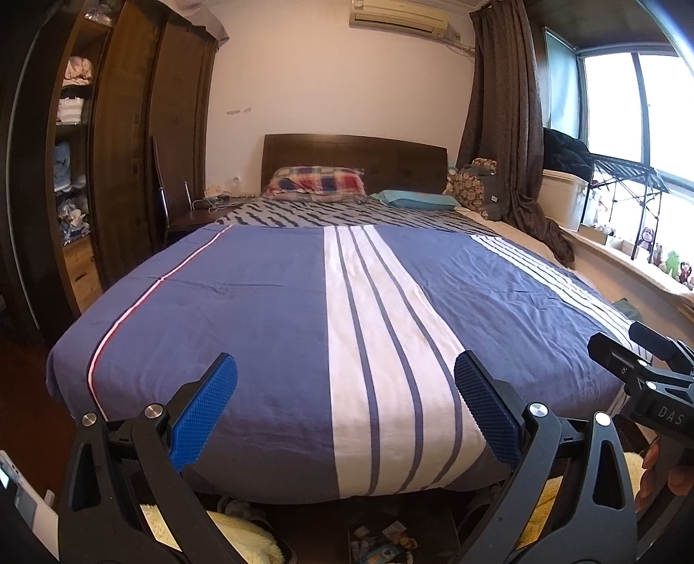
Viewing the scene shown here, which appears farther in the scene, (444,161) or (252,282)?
(444,161)

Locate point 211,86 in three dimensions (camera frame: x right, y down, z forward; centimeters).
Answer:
(-116.0, -165.8, 162.1)

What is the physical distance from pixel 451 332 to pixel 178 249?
0.778 m

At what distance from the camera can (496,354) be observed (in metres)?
0.352

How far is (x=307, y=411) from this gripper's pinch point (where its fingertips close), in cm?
19.0

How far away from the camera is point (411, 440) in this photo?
0.268m

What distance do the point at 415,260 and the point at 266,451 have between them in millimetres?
605

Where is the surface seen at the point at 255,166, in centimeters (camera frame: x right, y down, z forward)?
(-74.4, -91.7, 194.8)

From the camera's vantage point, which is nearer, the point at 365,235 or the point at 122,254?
the point at 365,235

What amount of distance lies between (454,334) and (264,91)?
224.5 centimetres

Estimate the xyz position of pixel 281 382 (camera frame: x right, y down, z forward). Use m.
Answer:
(-0.081, 0.126, 0.306)

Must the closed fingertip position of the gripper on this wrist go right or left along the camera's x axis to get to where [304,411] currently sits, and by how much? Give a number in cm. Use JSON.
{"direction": "left", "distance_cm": 4.9}

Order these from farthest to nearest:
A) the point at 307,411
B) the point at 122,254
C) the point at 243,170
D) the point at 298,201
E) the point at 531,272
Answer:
the point at 243,170 → the point at 298,201 → the point at 122,254 → the point at 531,272 → the point at 307,411

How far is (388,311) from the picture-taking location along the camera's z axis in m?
0.473

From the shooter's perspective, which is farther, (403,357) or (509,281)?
(509,281)

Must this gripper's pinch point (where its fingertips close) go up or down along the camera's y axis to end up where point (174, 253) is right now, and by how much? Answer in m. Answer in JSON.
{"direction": "up", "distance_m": 0.112}

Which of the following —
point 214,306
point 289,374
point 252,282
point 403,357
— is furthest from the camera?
point 252,282

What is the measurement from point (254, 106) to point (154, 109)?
2.930 feet

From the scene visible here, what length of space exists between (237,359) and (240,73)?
236.1 cm

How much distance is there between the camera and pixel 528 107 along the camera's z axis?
1.099 m

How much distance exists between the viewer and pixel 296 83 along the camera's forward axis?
170.3 centimetres

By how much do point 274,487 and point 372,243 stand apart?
742 mm

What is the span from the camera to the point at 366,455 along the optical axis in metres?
0.263

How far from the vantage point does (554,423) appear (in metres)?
0.051

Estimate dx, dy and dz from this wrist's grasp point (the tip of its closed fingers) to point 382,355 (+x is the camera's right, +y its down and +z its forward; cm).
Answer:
(4.9, 7.1, 22.8)

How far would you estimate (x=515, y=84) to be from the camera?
1101 mm

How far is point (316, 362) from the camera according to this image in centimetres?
34.5
